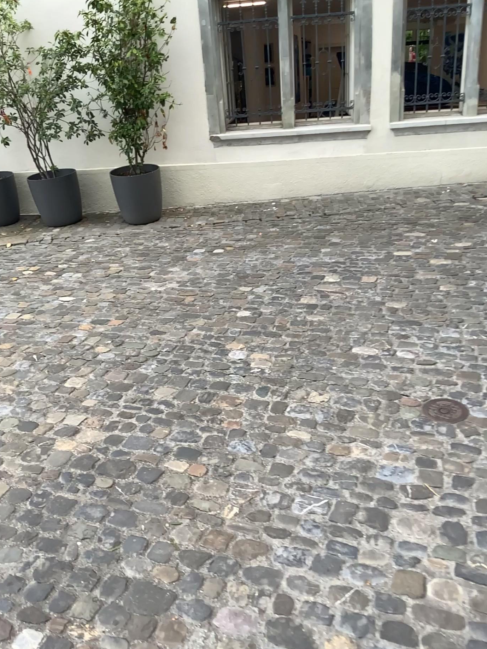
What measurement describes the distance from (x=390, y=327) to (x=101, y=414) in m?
1.66

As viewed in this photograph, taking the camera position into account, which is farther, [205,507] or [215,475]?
[215,475]

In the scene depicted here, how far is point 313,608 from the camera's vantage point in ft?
5.41

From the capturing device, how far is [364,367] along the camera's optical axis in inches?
112

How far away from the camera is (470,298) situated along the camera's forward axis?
3.47 metres

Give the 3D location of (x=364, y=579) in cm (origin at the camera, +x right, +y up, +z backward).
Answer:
(37, -78, -172)

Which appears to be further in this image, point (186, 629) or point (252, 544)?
point (252, 544)

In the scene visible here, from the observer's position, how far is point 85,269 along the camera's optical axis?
16.0ft

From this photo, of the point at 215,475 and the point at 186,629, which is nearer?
the point at 186,629

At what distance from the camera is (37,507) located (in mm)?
2166

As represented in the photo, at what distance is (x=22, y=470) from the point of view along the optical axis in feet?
7.83

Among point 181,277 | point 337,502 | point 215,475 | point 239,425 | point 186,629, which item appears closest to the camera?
point 186,629

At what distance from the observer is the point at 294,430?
95.9 inches

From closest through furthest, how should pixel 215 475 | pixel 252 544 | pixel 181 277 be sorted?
pixel 252 544 < pixel 215 475 < pixel 181 277

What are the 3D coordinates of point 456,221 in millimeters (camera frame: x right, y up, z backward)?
(1873, 905, -4950)

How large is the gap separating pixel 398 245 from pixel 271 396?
7.77 feet

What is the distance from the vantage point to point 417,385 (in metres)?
2.64

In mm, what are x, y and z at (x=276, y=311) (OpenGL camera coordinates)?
(210, 82, -3586)

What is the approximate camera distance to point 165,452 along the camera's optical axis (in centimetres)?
240

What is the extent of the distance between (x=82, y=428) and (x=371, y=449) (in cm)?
131

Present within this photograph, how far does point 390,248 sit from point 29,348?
9.20 feet

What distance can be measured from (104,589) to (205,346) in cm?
166

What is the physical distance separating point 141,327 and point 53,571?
1903mm
